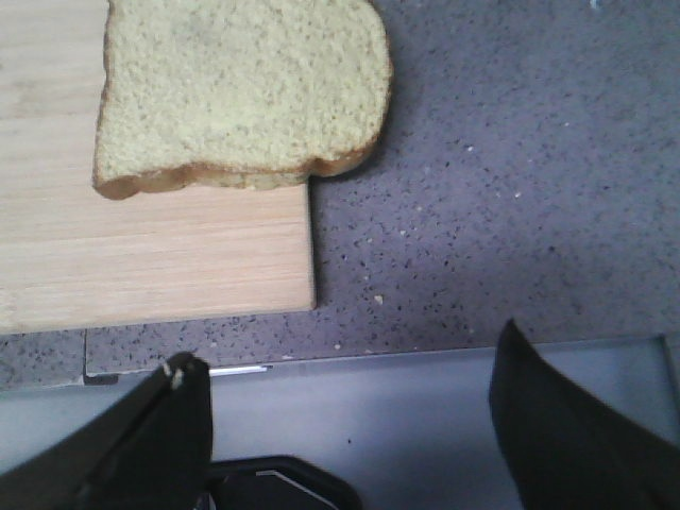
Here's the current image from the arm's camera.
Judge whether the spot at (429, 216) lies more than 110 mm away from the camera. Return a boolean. True
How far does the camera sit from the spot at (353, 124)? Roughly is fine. 246 mm.
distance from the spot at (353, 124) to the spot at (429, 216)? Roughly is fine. 62 mm.
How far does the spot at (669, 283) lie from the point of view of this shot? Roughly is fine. 256 mm.
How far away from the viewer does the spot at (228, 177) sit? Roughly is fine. 248 mm.
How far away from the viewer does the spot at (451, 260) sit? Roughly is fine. 262 mm.
